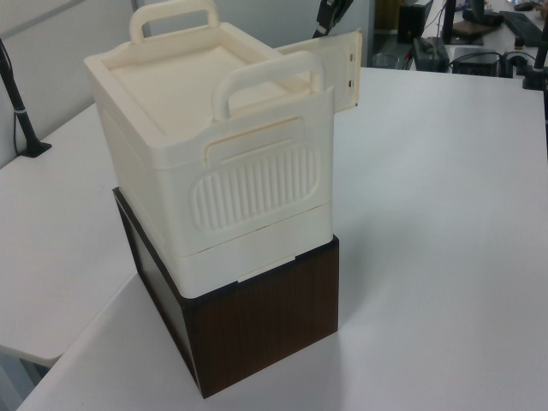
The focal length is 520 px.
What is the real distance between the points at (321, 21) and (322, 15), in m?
0.020
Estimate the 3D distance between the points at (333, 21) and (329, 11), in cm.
5.2
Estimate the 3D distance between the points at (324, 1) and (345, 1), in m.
0.048
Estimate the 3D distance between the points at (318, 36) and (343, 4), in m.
0.074
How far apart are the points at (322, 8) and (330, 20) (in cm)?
3.2
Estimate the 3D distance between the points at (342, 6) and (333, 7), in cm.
4.2
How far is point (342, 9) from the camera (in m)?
0.922
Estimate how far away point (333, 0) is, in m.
0.888
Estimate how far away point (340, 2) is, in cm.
90.4
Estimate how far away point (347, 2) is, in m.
0.911
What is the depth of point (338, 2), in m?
0.900
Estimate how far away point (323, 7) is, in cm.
89.2
